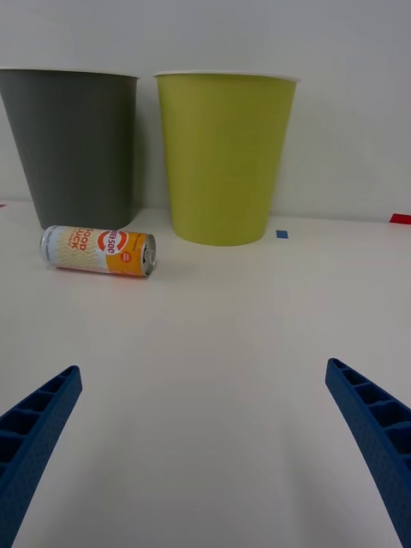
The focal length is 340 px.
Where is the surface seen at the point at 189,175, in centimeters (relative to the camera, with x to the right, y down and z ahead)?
(-2.1, -14.0, 47.5)

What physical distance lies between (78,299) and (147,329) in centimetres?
9.8

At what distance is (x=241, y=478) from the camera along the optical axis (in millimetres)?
198

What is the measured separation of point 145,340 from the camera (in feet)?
1.013

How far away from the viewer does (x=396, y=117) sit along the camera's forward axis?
1.867ft

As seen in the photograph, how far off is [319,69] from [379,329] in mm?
443

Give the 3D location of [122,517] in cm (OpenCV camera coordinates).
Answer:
(-4.3, 13.0, 17.7)

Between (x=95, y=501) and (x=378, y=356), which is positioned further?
(x=378, y=356)

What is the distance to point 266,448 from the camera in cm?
21.6

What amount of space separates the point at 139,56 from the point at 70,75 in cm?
19.0

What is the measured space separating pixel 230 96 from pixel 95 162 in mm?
215

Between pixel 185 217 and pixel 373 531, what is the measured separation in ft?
1.391

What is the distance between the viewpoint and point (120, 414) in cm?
23.5

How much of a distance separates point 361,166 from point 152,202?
1.318 ft

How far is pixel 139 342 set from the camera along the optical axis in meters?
0.306

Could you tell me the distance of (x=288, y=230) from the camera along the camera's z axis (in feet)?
1.930

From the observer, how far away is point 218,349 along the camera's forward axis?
0.301 metres

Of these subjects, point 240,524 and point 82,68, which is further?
point 82,68

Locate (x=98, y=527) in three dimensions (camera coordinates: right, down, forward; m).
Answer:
(-0.055, 0.132, 0.173)

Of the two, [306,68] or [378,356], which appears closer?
[378,356]

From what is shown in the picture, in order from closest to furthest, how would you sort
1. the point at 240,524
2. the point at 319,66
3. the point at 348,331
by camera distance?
the point at 240,524, the point at 348,331, the point at 319,66

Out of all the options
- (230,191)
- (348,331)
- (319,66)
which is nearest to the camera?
(348,331)

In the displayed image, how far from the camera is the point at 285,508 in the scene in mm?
184
